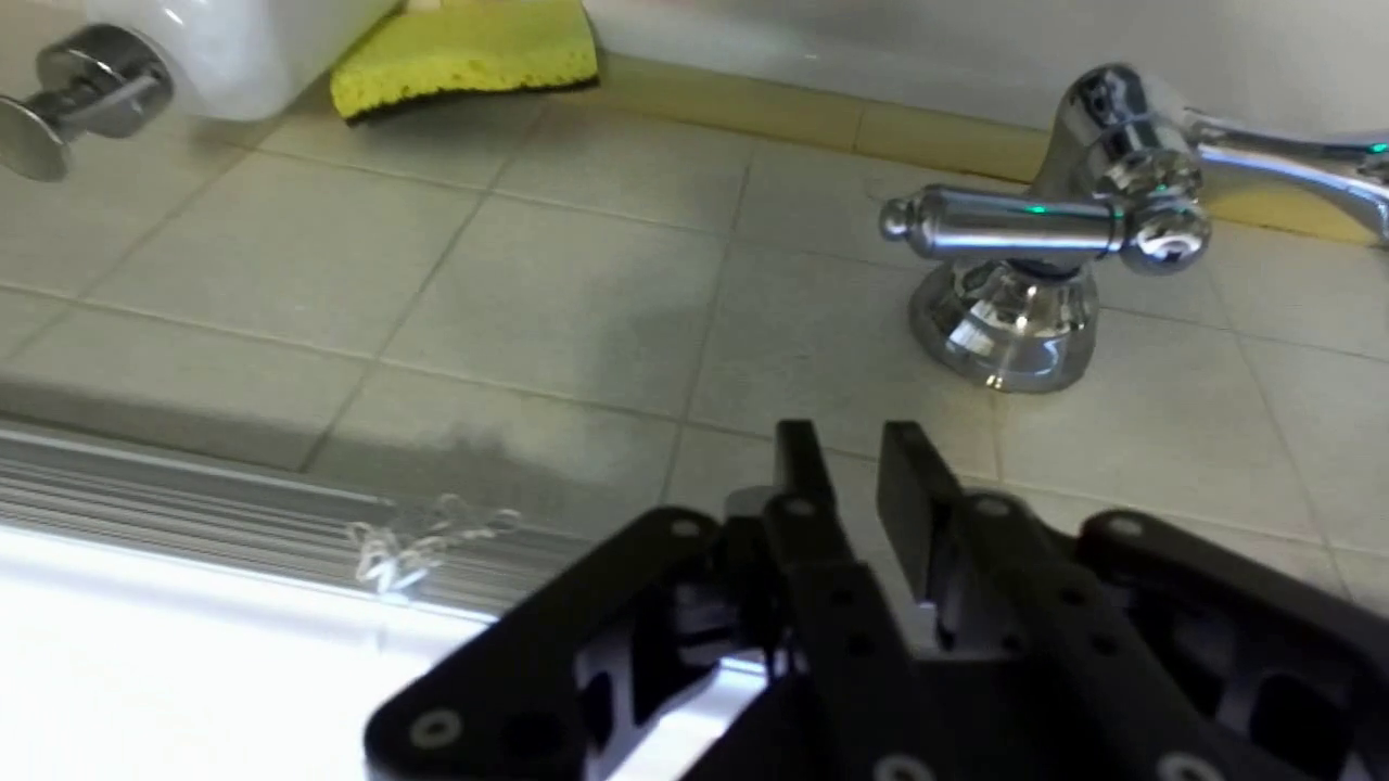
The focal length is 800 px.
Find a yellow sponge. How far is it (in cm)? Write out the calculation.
Pixel: (484, 45)
Opposite edges: (333, 71), (589, 32)
Size in the image = √((589 - 333)² + (71 - 32)²) = 259 px
True size ≈ 11.2 cm
Depth = focal length · true size / size in the image = 800 · 11.2 / 259 = 34.6 cm
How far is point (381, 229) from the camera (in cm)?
32.5
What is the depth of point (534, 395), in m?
0.272
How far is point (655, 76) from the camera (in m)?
0.416
